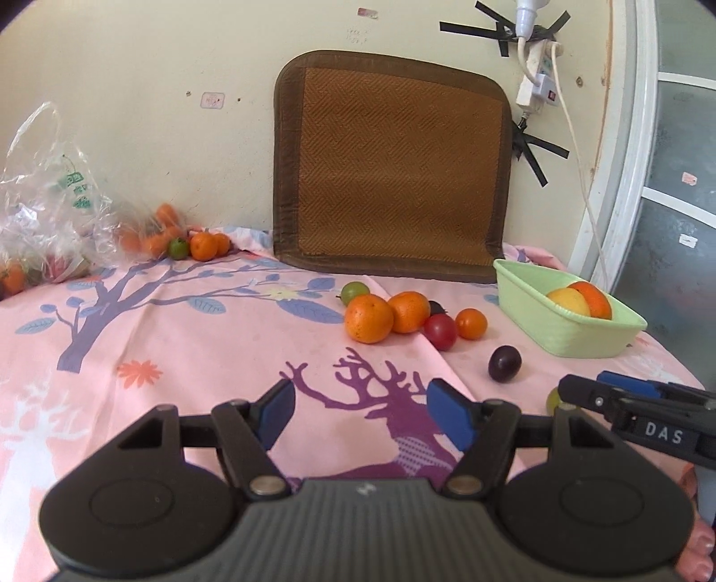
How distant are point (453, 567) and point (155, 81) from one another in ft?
1.796

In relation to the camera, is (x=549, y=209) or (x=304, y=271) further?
(x=549, y=209)

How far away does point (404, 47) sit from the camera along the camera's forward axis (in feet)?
1.254

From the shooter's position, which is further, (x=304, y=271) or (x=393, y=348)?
(x=304, y=271)

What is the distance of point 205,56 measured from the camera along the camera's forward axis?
32.1 centimetres

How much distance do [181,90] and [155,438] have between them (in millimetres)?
469

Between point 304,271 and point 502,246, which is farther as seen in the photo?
point 502,246

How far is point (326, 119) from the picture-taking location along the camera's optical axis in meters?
0.403

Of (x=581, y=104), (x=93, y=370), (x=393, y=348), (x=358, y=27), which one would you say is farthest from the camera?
(x=581, y=104)

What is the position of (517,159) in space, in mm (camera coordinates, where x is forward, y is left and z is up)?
(507, -269, 264)

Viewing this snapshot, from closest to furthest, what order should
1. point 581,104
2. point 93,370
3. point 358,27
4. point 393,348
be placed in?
point 93,370 < point 393,348 < point 358,27 < point 581,104

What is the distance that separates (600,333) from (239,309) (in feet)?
1.126

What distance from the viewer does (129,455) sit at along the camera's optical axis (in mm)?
57

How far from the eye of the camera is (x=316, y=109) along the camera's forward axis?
39.2 centimetres

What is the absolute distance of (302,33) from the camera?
1.119 ft

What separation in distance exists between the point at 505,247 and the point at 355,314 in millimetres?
420

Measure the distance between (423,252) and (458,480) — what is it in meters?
0.466

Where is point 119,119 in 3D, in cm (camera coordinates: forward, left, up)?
(32.1, 35.5, 27.1)

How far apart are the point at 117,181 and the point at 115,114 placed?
104 millimetres

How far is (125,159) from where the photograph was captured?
0.352 m

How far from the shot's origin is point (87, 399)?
141mm

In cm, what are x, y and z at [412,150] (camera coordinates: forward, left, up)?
(44.9, -6.8, 23.2)

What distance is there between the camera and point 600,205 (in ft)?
1.839
